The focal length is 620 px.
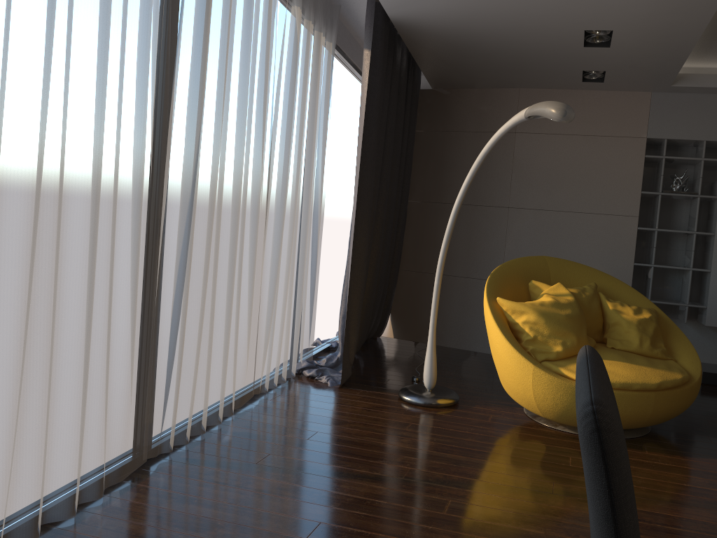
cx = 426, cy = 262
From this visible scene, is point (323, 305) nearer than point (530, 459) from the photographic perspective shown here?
No

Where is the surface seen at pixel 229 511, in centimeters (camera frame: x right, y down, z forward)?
(-74, 93, 231)

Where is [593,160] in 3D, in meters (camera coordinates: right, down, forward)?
(1.51, -0.93, 5.56)

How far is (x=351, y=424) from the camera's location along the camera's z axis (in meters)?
3.43

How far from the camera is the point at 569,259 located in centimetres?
563

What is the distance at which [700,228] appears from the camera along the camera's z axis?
5.70 meters

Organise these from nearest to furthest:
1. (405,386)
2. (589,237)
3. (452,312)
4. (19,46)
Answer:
(19,46), (405,386), (589,237), (452,312)

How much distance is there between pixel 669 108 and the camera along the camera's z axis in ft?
17.7

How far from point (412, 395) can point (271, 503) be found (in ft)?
5.34

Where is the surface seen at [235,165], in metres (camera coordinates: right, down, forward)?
(-0.97, -0.50, 3.14)

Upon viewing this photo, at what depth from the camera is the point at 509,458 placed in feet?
10.2

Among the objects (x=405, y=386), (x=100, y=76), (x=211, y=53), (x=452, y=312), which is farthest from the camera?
(x=452, y=312)

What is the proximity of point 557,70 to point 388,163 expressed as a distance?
1572 millimetres

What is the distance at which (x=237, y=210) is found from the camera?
3167 millimetres

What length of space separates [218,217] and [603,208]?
144 inches

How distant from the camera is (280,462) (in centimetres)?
281

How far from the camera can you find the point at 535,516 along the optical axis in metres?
2.49

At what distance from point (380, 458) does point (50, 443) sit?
1416 mm

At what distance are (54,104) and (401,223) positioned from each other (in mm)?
4007

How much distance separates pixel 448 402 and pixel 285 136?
1.94m

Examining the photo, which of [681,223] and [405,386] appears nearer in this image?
[405,386]

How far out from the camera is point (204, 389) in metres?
3.05
